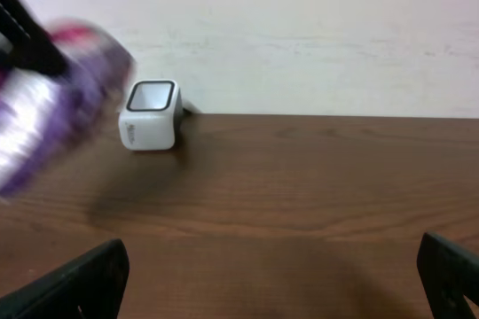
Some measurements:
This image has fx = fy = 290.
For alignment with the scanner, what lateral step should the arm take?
Left 0.191 m

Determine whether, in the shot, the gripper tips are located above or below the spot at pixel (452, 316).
Above

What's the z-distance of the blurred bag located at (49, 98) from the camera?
0.229 m

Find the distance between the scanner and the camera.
0.454 m

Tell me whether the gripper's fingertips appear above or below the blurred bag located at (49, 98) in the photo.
Below

